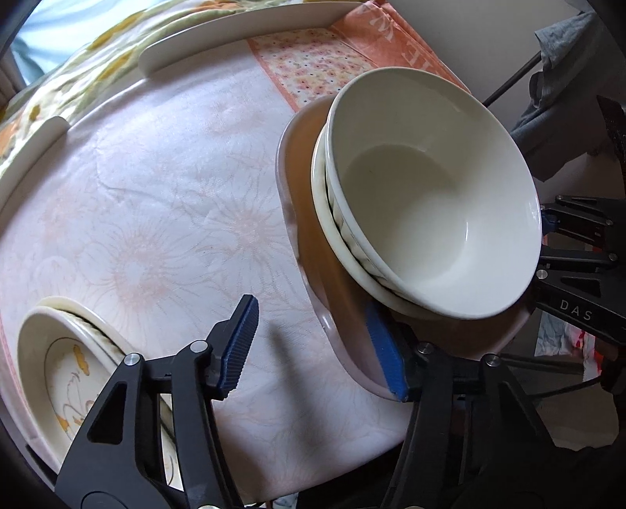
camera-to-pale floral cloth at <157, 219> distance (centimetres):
15.3
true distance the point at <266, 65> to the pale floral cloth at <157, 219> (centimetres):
18.2
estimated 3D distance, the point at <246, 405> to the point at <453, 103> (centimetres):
22.5
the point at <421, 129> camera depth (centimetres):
12.2
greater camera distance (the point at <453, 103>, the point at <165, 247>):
point at <165, 247>
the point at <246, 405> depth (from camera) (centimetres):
12.8
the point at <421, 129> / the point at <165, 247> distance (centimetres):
18.5
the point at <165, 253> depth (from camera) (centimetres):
14.8
